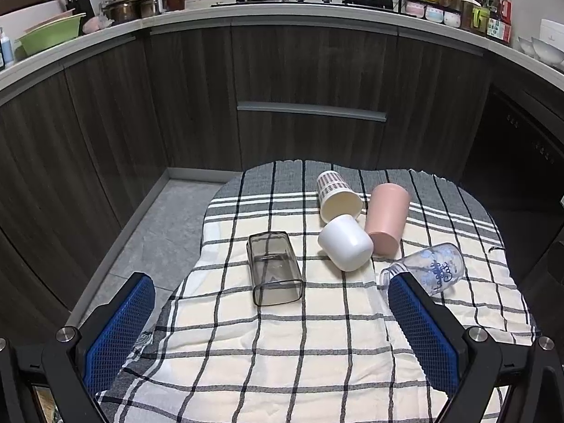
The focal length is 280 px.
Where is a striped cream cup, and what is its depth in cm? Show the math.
Pixel: (337, 197)
Edge pixels: (318, 198), (354, 192)
Span in pixels = √((354 - 318)² + (198 - 192)²) = 36 px
Actual span ≈ 6.3 cm
Distance = focal length × actual span / span in pixels = 280 × 6.3 / 36 = 49.0 cm
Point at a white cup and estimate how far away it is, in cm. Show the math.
Pixel: (345, 242)
Edge pixels: (329, 258), (363, 230)
Span in pixels = √((363 - 329)² + (258 - 230)²) = 44 px
Actual span ≈ 6.5 cm
Distance = focal length × actual span / span in pixels = 280 × 6.5 / 44 = 41.4 cm
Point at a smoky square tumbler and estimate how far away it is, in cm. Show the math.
Pixel: (273, 269)
Edge pixels: (249, 271), (298, 264)
Span in pixels = √((298 - 249)² + (271 - 264)²) = 49 px
Actual span ≈ 7.3 cm
Distance = focal length × actual span / span in pixels = 280 × 7.3 / 49 = 41.7 cm
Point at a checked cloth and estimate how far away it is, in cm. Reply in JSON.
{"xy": [275, 366], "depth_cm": 30.0}
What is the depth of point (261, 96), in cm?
105.5
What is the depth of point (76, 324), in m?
0.729
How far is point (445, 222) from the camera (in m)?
0.484
